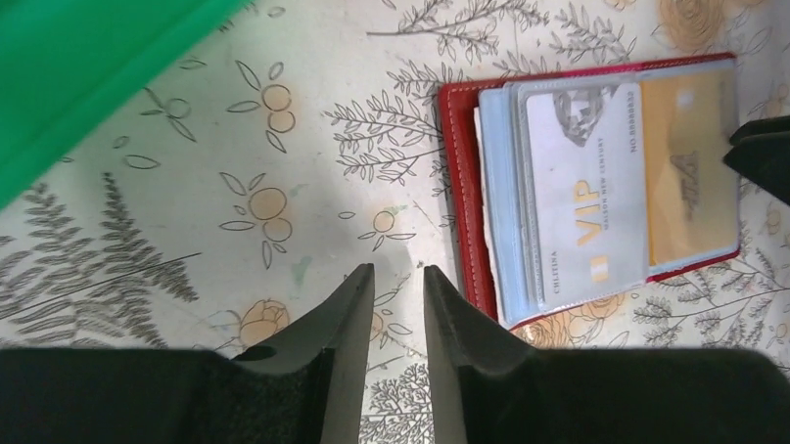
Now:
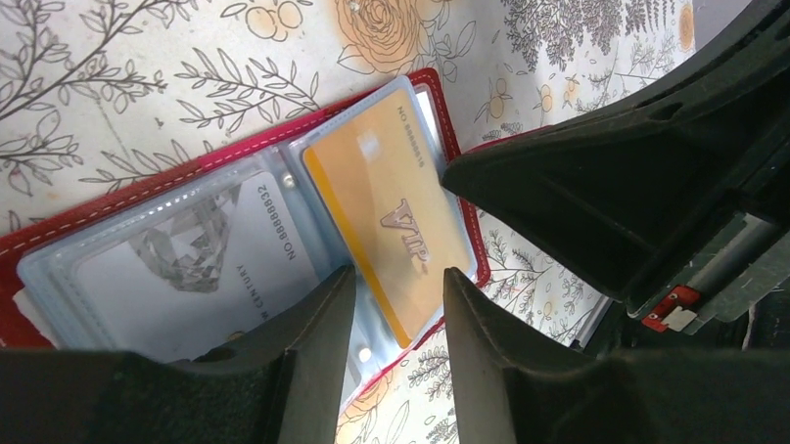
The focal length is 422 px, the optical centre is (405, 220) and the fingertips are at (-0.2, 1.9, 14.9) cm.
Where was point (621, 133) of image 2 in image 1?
out of view
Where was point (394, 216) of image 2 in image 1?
[682, 159]
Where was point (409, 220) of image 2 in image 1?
[693, 170]
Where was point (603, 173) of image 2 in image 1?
out of view
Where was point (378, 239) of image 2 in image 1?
[663, 169]
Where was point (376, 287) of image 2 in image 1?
[649, 204]
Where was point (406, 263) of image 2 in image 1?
[677, 202]
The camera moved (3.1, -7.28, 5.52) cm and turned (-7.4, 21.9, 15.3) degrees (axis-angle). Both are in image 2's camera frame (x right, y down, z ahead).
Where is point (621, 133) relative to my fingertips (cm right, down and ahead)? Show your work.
Match in image 1: out of view, so can't triangulate
Depth by eye: about 13.0 cm
Right of the camera = (x - centre x) * depth / focal length = (621 - 405) * 13.0 / 422 = 6.7 cm
Down from the camera = (y - centre y) * depth / focal length = (133 - 220) * 13.0 / 422 = -2.7 cm
From the fingertips = (right, down, depth) - fingertips = (6.7, -2.7, 13.0) - (-0.2, 1.9, 14.9) = (6.9, -4.6, -1.9) cm
Would closing now pinch that exact spot? no
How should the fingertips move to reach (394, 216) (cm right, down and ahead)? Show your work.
Match in image 1: (682, 159)
Lens distortion: small
Without the rotation = (682, 159) rotated by (7.4, -21.9, -15.3) degrees = (468, 71)
Disparity in y = 71 - 216 = -145 px
Pixels from centre = 71 - 220 = -149 px
Depth = (focal length * move down - pixels from centre * move ahead) / disparity = (422 * (-7.28) - (-149) * 5.52) / (-145) = (-3072.16 - (-822.48)) / (-145) = -2249.68 / (-145) = 15.5 cm
Right of the camera = (x - centre x) * depth / focal length = (394 - 405) * 15.5 / 422 = -0.4 cm
Down from the camera = (y - centre y) * depth / focal length = (216 - 220) * 15.5 / 422 = -0.1 cm
From the fingertips = (right, down, depth) - fingertips = (-0.4, -0.1, 15.5) - (-0.2, 1.9, 14.9) = (-0.2, -2.0, 0.6) cm
Would closing now pinch that exact spot? no
